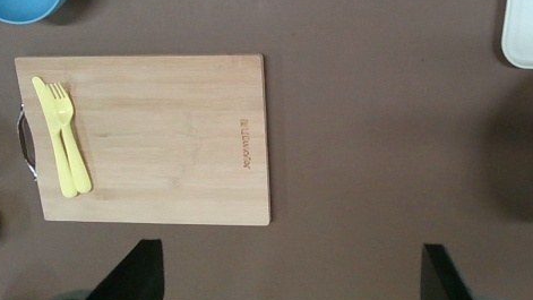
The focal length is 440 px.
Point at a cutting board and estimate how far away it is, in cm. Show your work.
Pixel: (170, 128)
Edges: (33, 142), (266, 139)
Apparent size = √((266 - 33)² + (142 - 139)²) = 233 px
Real size ≈ 32.5 cm
Depth = focal length · real size / apparent size = 440 · 32.5 / 233 = 61.4 cm
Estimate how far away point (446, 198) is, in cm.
60.0
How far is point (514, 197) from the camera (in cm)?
59.5
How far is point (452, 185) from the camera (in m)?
0.59
